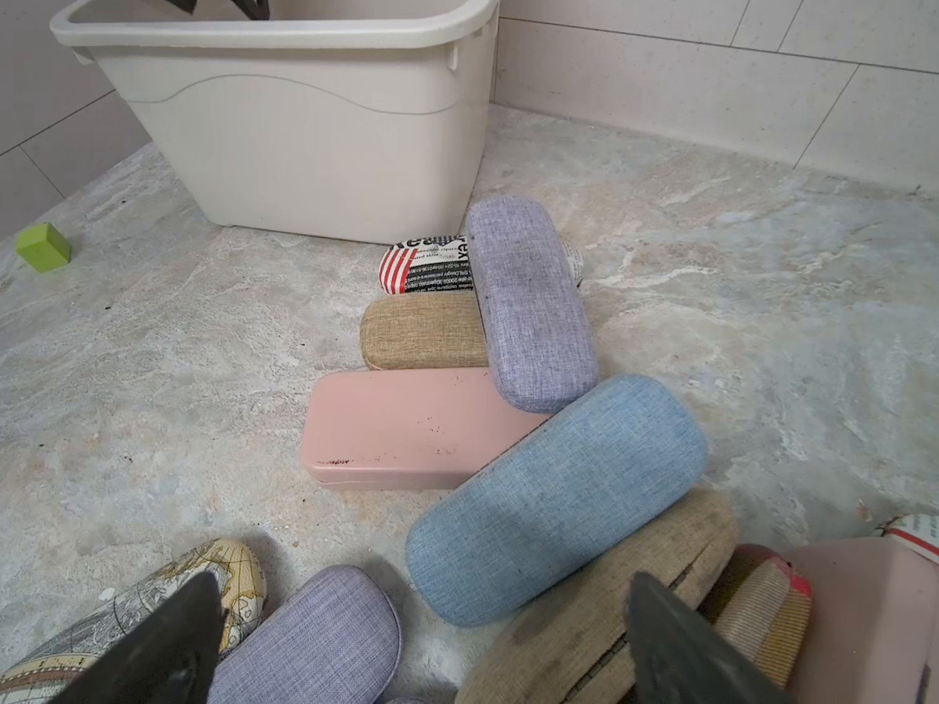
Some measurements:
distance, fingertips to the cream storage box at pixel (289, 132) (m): 0.313
